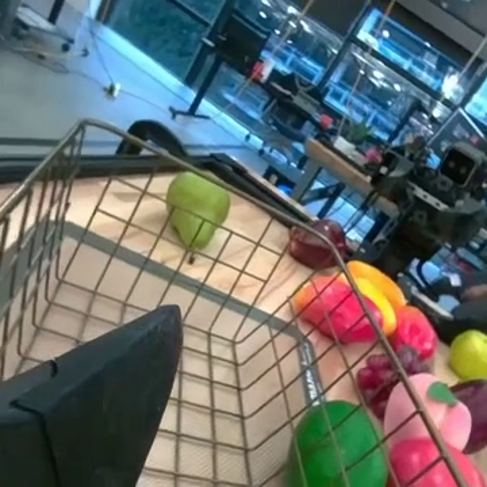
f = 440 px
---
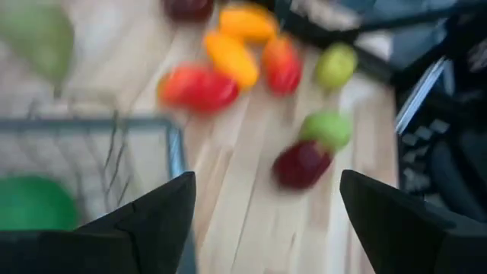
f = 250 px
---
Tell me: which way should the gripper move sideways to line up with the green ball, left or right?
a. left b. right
b
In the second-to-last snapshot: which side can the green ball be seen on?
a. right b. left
a
